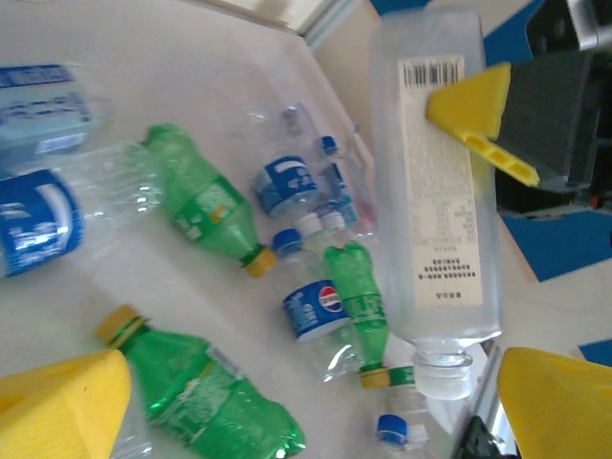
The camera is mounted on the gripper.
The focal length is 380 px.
If this photo were mirrored by mistake, on which side of the barcode label near [436, 72] would the green bottle near [198, 397] appear, left or right?
a. left
b. right
Answer:
b
Splitting the image with a vertical line between the green bottle near [198, 397] and the barcode label near [436, 72], is the barcode label near [436, 72] in the right or left part?
a. left
b. right
Answer:
b
If rows were numbered upward starting from the bottom edge, which of the green bottle near [198, 397] or the barcode label near [436, 72] would be in a higher-numbered row?
a. the barcode label
b. the green bottle
Answer:
a
